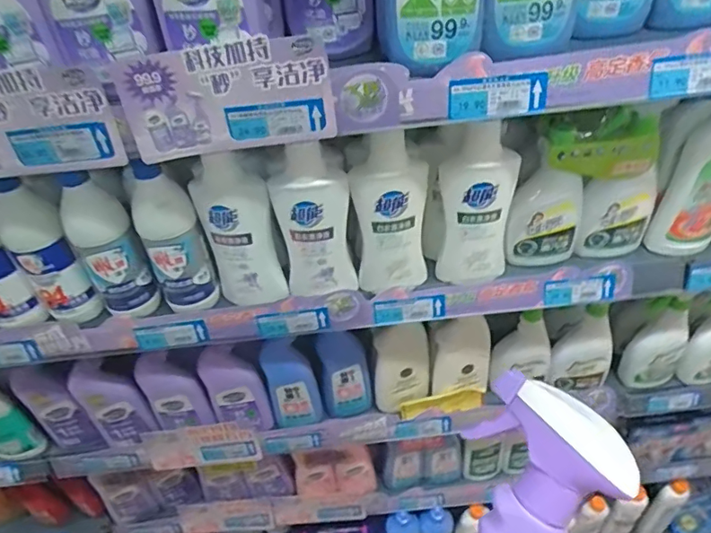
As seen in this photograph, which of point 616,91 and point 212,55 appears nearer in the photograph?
point 212,55

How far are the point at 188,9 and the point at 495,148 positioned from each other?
1.141ft

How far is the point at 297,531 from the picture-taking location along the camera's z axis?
50.96 inches

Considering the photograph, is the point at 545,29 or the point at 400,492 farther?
the point at 400,492

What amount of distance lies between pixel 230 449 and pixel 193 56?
715 mm

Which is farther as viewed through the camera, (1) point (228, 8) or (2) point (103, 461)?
(2) point (103, 461)

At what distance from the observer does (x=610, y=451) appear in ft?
0.876

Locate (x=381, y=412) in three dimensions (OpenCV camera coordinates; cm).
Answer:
(4.8, 26.5, 93.3)

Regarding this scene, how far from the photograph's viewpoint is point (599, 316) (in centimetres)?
83.2

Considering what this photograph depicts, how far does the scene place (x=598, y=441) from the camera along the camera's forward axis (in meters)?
0.270

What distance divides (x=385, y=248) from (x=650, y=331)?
1.788ft

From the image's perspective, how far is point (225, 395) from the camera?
33.98 inches

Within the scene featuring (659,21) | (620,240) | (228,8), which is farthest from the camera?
(620,240)

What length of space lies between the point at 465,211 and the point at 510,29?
0.214 meters

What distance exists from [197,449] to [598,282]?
0.736 m

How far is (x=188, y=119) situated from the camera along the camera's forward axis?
0.519 m

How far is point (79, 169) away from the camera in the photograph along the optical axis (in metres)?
0.550

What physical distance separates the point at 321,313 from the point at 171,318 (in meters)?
0.211

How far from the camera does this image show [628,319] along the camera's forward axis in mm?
965

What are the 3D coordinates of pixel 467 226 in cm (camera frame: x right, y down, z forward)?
(14.3, -5.1, 65.5)

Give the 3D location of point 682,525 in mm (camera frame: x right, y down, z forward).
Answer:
(858, 679, 1346)

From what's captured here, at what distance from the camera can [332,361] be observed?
2.812 feet

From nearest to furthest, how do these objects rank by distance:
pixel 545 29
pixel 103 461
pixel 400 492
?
pixel 545 29
pixel 103 461
pixel 400 492
